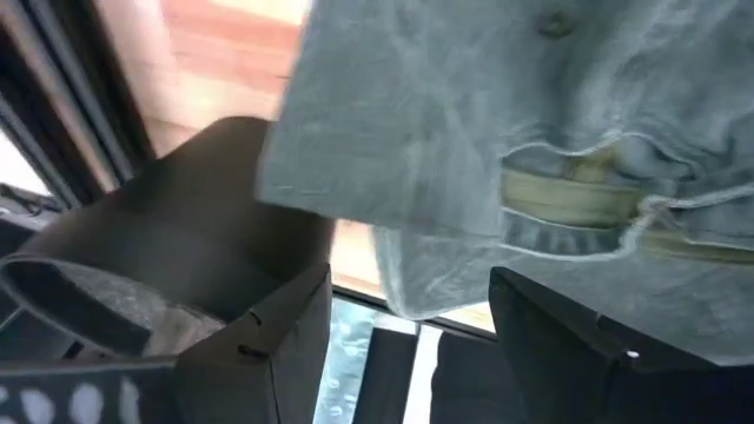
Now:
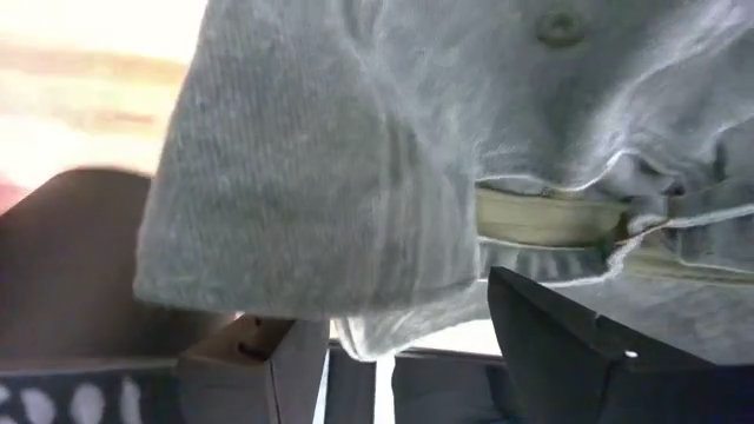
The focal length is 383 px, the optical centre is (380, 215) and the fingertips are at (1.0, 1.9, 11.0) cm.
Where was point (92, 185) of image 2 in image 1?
[236, 127]
